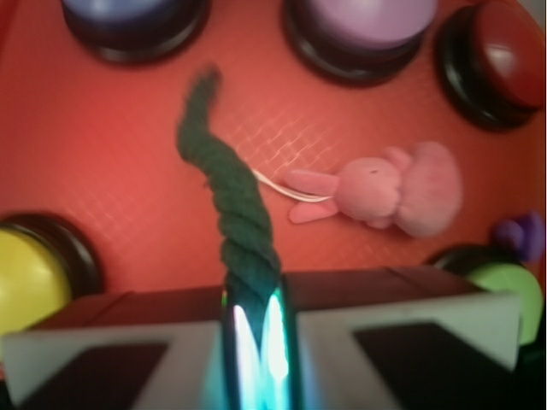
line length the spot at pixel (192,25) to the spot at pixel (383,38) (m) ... 0.101
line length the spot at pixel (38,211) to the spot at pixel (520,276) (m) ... 0.274
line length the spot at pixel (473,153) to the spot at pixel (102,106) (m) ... 0.229
